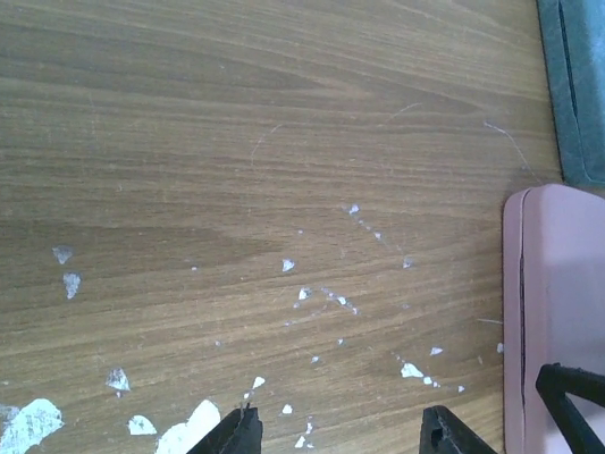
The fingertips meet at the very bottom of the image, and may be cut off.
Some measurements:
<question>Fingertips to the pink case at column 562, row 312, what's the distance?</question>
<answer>About 188 millimetres.</answer>
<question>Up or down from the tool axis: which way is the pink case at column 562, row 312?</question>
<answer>Down.</answer>
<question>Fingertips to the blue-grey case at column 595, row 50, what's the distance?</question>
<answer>About 297 millimetres.</answer>
